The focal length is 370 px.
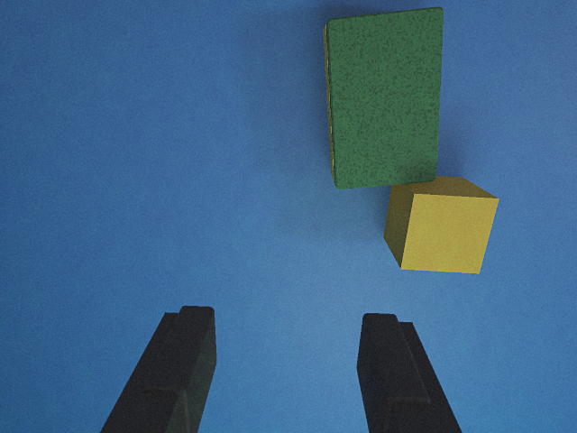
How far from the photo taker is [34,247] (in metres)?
0.289

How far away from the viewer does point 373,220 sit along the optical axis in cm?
27.5

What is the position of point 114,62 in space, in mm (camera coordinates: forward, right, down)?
(241, -113, -100)

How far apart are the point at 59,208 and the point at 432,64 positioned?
27.3 centimetres

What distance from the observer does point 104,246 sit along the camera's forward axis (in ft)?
0.942

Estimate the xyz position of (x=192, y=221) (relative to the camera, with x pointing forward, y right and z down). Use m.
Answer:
(0.278, -0.072, 0.004)

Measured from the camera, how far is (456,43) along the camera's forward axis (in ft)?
0.764

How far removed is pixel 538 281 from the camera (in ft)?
0.953

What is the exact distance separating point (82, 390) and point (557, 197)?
0.425m

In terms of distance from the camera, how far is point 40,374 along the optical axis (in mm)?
333

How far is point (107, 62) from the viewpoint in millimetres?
241

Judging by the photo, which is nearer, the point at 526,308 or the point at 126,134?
the point at 126,134

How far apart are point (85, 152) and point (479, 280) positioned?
1.017 ft

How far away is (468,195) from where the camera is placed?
0.219 meters

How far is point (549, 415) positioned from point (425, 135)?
0.301m

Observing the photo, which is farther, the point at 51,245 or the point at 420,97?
the point at 51,245

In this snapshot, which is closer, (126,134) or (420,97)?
(420,97)
